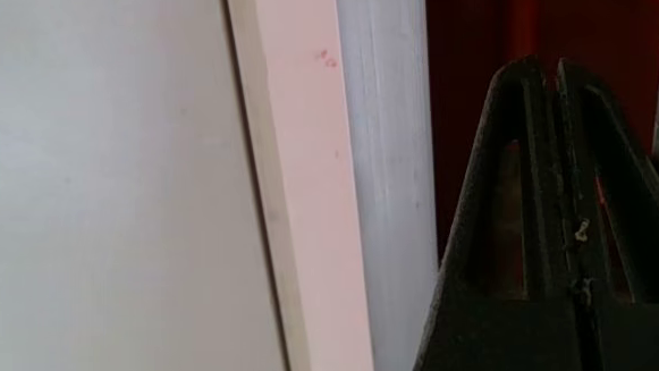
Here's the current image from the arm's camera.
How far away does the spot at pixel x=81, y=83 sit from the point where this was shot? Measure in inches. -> 24.2
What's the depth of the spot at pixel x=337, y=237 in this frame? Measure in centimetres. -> 62.6
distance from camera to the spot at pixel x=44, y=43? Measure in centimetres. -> 59.7
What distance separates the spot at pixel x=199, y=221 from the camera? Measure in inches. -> 26.5
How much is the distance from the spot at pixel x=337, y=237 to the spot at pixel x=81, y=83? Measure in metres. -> 0.231
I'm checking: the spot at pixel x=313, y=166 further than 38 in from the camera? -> no
